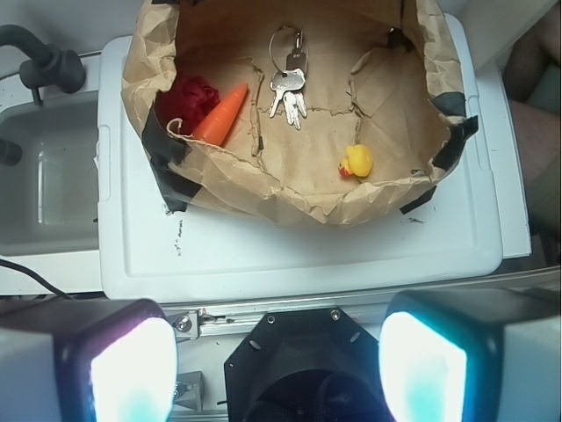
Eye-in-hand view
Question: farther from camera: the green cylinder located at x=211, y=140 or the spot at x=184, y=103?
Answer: no green cylinder in this image

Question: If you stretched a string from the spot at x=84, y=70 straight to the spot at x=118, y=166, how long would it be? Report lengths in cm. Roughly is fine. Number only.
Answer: 14

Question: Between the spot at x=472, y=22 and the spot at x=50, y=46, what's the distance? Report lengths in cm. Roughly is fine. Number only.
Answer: 47

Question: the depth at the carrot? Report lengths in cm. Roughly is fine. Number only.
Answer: 29

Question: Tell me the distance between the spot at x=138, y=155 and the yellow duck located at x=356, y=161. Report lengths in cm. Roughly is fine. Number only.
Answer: 23

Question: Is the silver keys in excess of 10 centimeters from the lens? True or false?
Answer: true

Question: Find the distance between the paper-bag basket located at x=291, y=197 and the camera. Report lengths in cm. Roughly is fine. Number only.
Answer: 18

